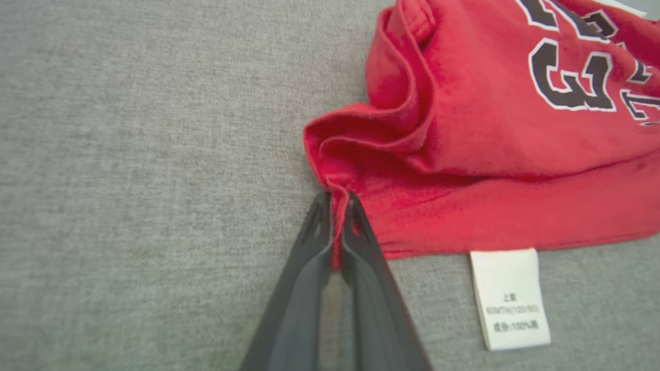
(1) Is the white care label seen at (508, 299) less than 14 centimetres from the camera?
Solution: yes
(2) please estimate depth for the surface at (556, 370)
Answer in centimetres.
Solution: 9.0 centimetres
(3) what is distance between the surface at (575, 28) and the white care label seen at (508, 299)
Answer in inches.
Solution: 7.0 inches
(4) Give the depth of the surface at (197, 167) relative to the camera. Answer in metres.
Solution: 0.091 metres
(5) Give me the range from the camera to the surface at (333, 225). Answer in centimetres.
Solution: 8.6 centimetres
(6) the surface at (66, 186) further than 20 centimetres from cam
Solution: no
